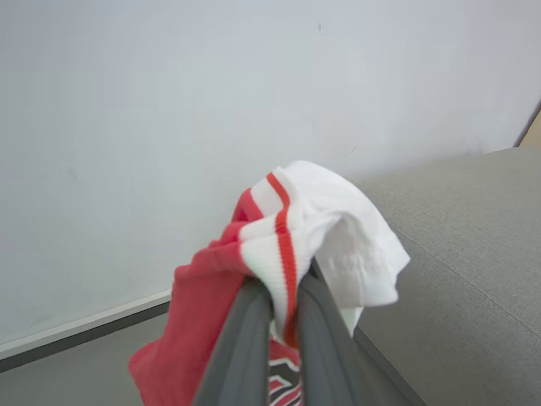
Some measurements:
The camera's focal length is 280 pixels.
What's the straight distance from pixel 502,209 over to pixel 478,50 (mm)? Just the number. 540
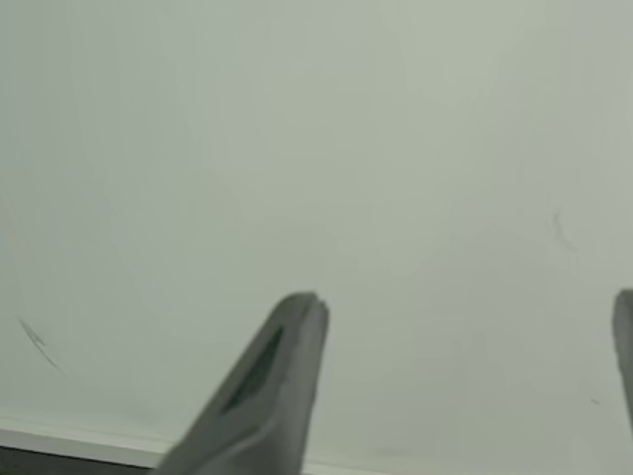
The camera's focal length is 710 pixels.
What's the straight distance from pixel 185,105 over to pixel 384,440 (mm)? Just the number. 387
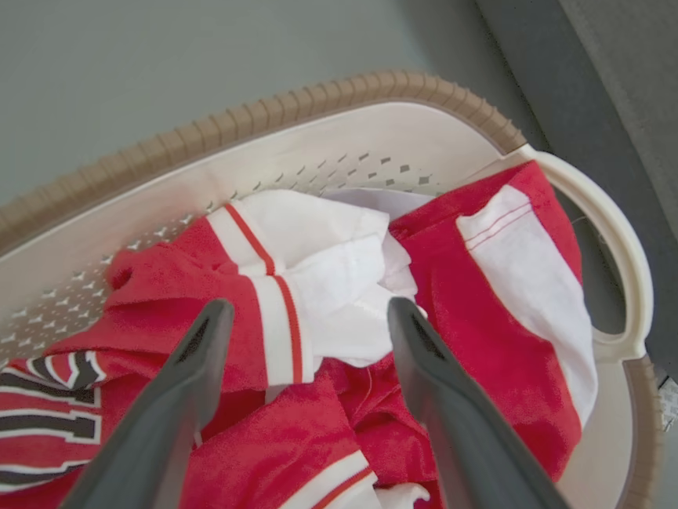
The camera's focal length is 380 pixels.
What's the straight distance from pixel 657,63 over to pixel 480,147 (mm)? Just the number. 172
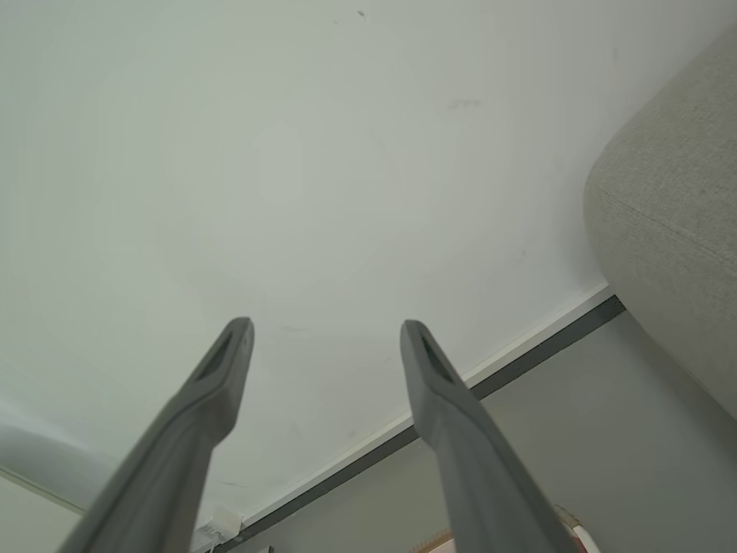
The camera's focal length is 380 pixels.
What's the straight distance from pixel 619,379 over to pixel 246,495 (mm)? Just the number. 878
